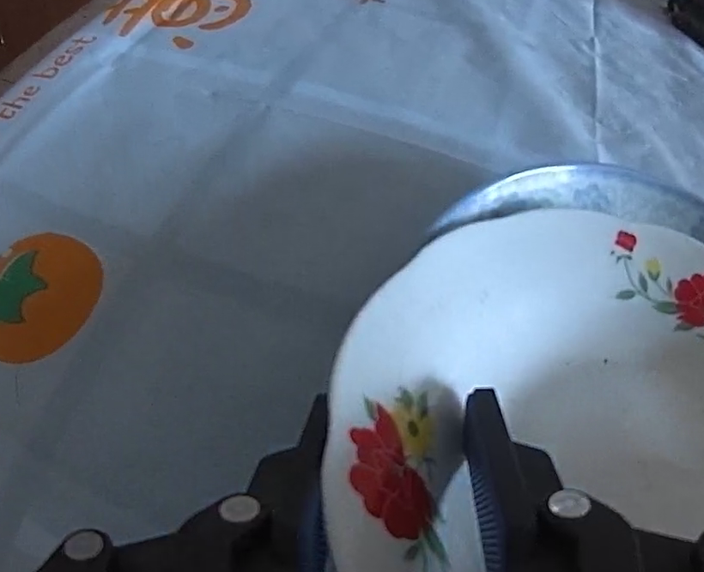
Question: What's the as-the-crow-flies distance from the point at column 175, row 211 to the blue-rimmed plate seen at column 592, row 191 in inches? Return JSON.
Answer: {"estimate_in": 5.9}

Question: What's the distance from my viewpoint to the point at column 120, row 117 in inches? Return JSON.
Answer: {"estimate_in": 8.3}

